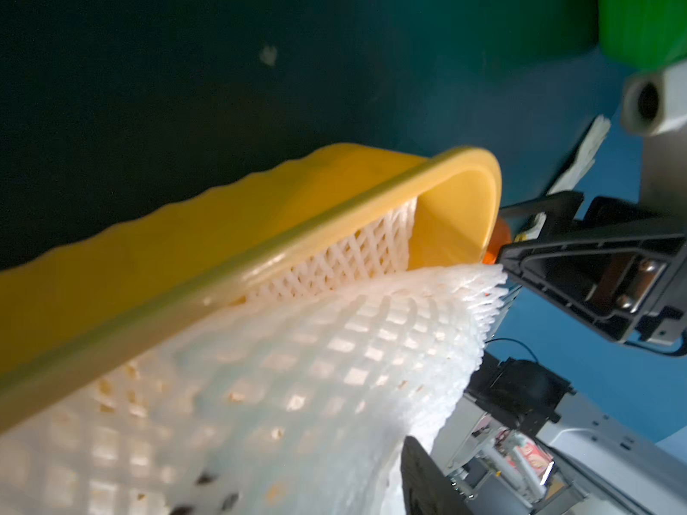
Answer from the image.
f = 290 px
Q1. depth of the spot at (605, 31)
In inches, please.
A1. 10.6 in.

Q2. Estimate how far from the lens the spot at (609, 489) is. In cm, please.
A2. 33.6 cm.

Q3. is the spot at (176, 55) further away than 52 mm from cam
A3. Yes.

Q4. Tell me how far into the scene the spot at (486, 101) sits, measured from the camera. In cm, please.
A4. 21.2 cm.

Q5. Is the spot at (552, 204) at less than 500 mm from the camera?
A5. Yes.

